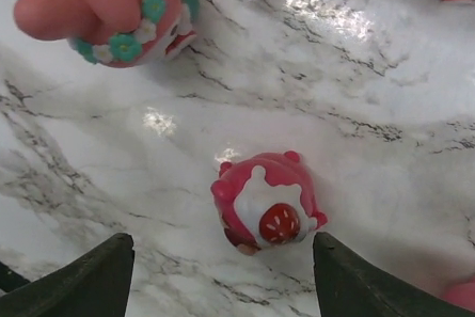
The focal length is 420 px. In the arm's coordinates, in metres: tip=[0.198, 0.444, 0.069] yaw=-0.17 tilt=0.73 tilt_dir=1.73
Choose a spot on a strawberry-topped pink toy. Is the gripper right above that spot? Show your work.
Strawberry-topped pink toy: at (263, 192)
Where the gripper would land: (226, 239)
Error right in the picture ≈ 0.016 m
Error up in the picture ≈ 0.020 m
Picture right, in the arm's axes = (cos(yaw), sin(yaw)) = (cos(-0.17), sin(-0.17)) = (0.986, -0.169)
Picture up, in the arm's axes = (-sin(yaw), cos(yaw)) = (0.169, 0.986)
Move = error right · picture right + error up · picture up = 0.016 · (0.986, -0.169) + 0.020 · (0.169, 0.986) = (0.019, 0.017) m
New position = tip + move = (0.198, 0.444) + (0.019, 0.017) = (0.217, 0.461) m
Length of the move = √(0.019² + 0.017²) = 0.025 m
Lined up (within 0.02 m)? 0.025 ≥ 0.02, so no
